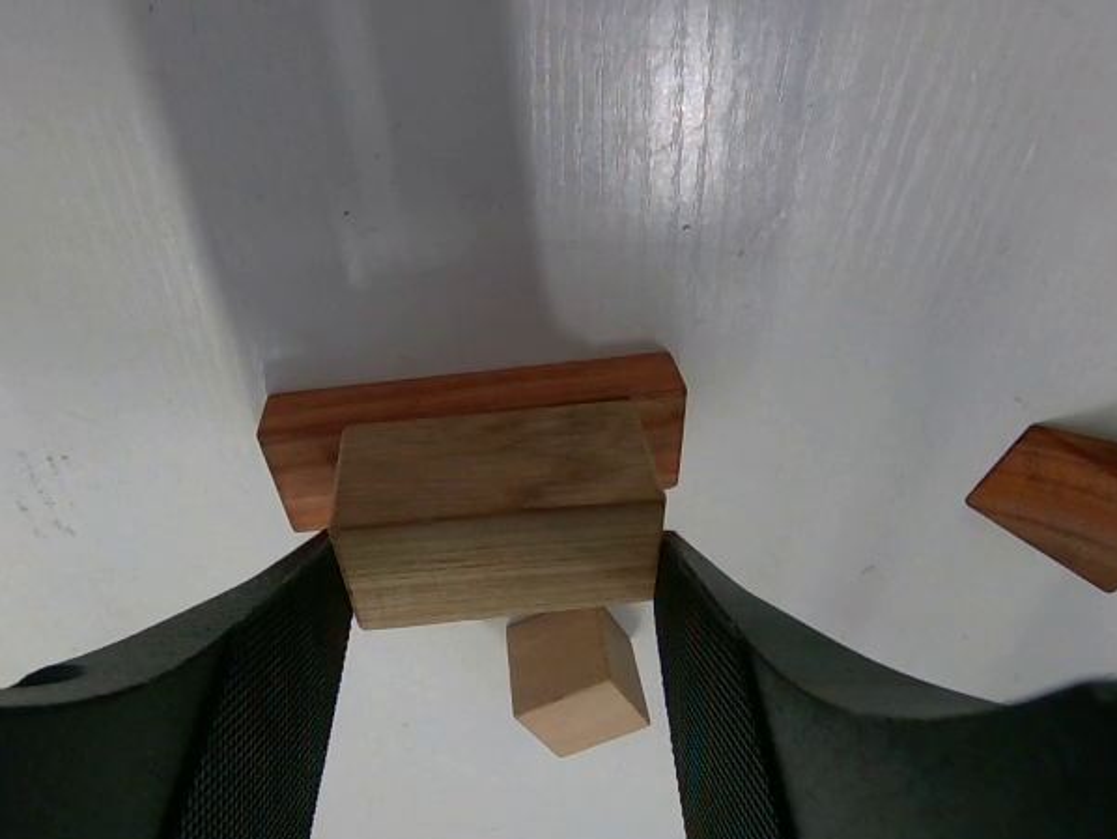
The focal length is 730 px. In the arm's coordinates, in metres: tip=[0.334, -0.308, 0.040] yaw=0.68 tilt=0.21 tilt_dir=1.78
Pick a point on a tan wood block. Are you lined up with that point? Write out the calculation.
Tan wood block: pixel (495, 514)
Where the gripper would land: (504, 540)
Gap right in the picture ~ -0.001 m
Gap up in the picture ~ 0.020 m
Picture right, in the arm's axes = (cos(yaw), sin(yaw)) = (cos(0.68), sin(0.68)) = (0.778, 0.629)
Picture up, in the arm's axes = (-sin(yaw), cos(yaw)) = (-0.629, 0.778)
Move = gap right * picture right + gap up * picture up = -0.001 * (0.778, 0.629) + 0.020 * (-0.629, 0.778) = (-0.013, 0.015) m
Goal = tip + move = (0.334, -0.308) + (-0.013, 0.015) = (0.321, -0.293) m
Distance to move = sqrt((-0.013)**2 + 0.015**2) = 0.01985 m
Lined up (within 0.02 m)? 0.01985 < 0.02, so yes
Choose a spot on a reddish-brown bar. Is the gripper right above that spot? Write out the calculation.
Reddish-brown bar: pixel (471, 402)
Where the gripper would land: (504, 540)
Gap right in the picture ~ -0.004 m
Gap up in the picture ~ 0.020 m
Picture right, in the arm's axes = (cos(yaw), sin(yaw)) = (cos(0.68), sin(0.68)) = (0.778, 0.629)
Picture up, in the arm's axes = (-sin(yaw), cos(yaw)) = (-0.629, 0.778)
Move = gap right * picture right + gap up * picture up = -0.004 * (0.778, 0.629) + 0.020 * (-0.629, 0.778) = (-0.016, 0.013) m
Goal = tip + move = (0.334, -0.308) + (-0.016, 0.013) = (0.318, -0.295) m
Distance to move = sqrt((-0.016)**2 + 0.013**2) = 0.021 m
Lined up (within 0.02 m)? 0.021 >= 0.02, so no
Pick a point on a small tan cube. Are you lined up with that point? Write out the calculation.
Small tan cube: pixel (578, 679)
Where the gripper would land: (504, 540)
Gap right in the picture ~ 0.020 m
Gap up in the picture ~ -0.063 m
Picture right, in the arm's axes = (cos(yaw), sin(yaw)) = (cos(0.68), sin(0.68)) = (0.778, 0.629)
Picture up, in the arm's axes = (-sin(yaw), cos(yaw)) = (-0.629, 0.778)
Move = gap right * picture right + gap up * picture up = 0.020 * (0.778, 0.629) + (-0.063) * (-0.629, 0.778) = (0.055, -0.036) m
Goal = tip + move = (0.334, -0.308) + (0.055, -0.036) = (0.389, -0.344) m
Distance to move = sqrt(0.055**2 + (-0.036)**2) = 0.066 m
Lined up (within 0.02 m)? 0.066 >= 0.02, so no
